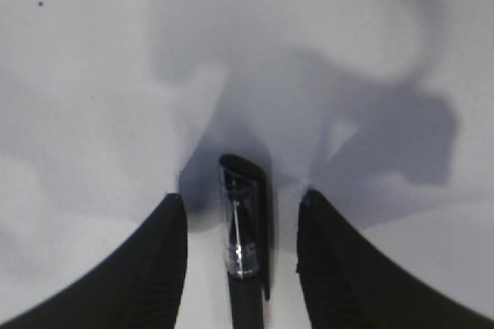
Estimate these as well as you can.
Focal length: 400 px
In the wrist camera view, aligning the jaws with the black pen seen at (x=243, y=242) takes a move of 0.1 centimetres right and 0.8 centimetres down.
